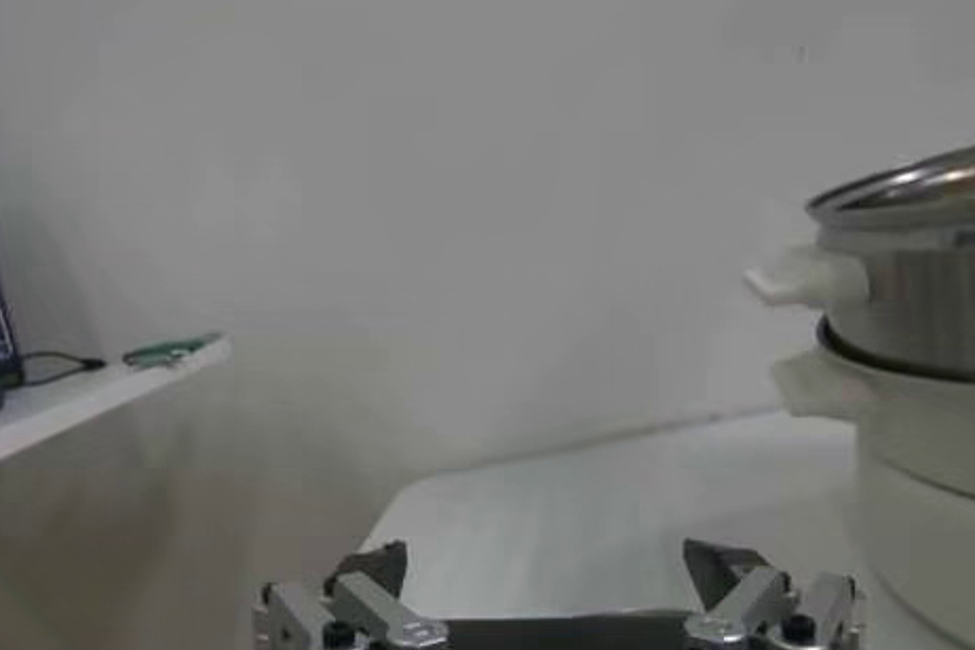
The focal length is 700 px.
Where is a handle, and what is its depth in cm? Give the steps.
Position in the image: (815, 277)
Endpoints: (743, 278), (868, 278)
Apparent size = 868 - 743 = 125 px
Real size ~ 6.1 cm
Depth = focal length * real size / apparent size = 700 * 6.1 / 125 = 34.2 cm
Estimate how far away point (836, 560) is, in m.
0.43
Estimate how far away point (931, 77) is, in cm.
59.4
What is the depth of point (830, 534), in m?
0.46
